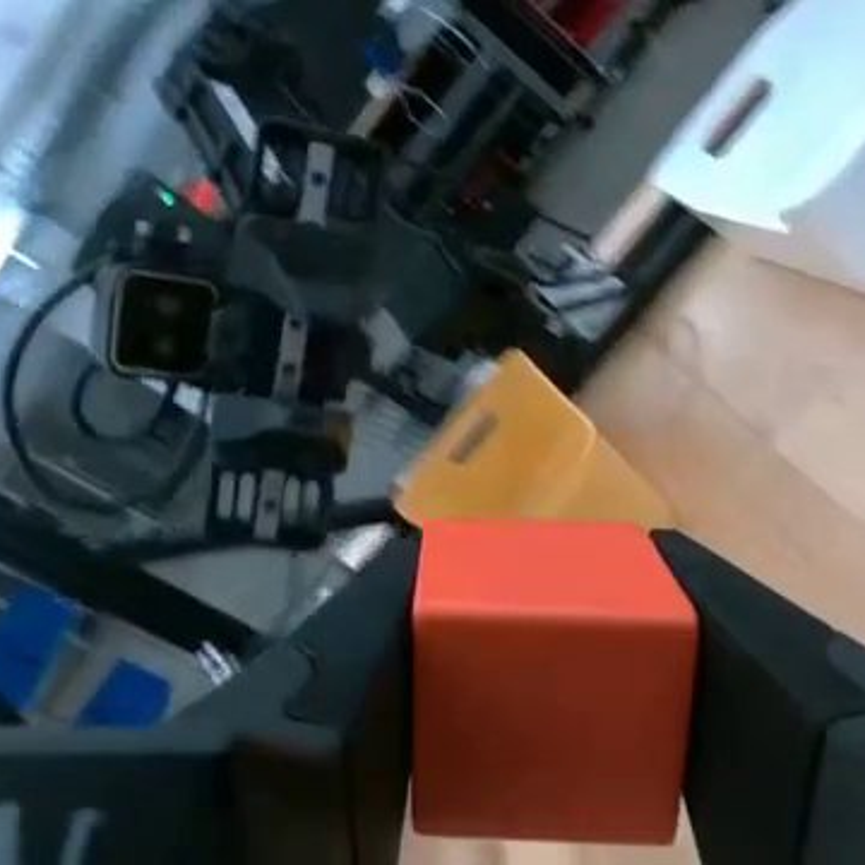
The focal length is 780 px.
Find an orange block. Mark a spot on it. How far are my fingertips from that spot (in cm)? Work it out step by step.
Where the fingertips would meet: at (519, 571), depth ≈ 10.9 cm
Orange block: at (544, 678), depth ≈ 7.9 cm
Ahead = object depth - fingertip depth = 7.9 - 10.9 = -3.0 cm
Right of the fingertips ≈ 0.0 cm
Down from the fingertips ≈ 0.6 cm
Total distance = sqrt(ahead^2 + right^2 + down^2) = sqrt((-3.0)^2 + 0.0^2 + 0.6^2) = 3.1 cm
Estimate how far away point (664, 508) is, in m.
0.401
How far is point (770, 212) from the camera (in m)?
0.394
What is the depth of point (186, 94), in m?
0.528
